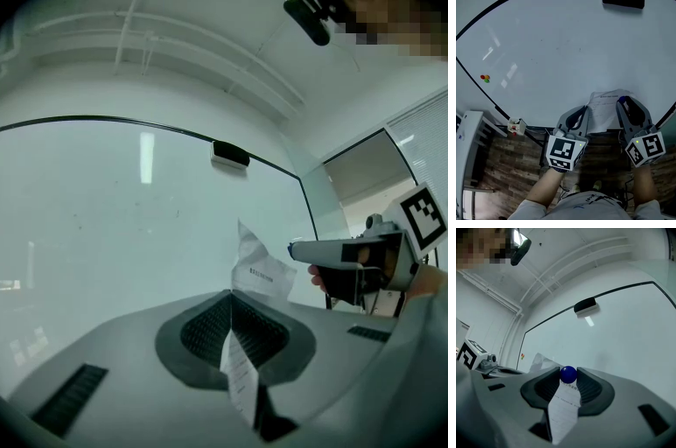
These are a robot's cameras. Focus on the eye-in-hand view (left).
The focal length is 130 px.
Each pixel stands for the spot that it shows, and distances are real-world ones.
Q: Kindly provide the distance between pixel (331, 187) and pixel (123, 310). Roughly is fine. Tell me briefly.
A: ~192 cm
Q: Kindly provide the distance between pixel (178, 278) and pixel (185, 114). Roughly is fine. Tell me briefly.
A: ~107 cm
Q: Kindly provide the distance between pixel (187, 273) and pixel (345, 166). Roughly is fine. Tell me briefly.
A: ~283 cm
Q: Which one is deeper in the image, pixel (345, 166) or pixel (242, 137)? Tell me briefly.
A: Farther: pixel (345, 166)
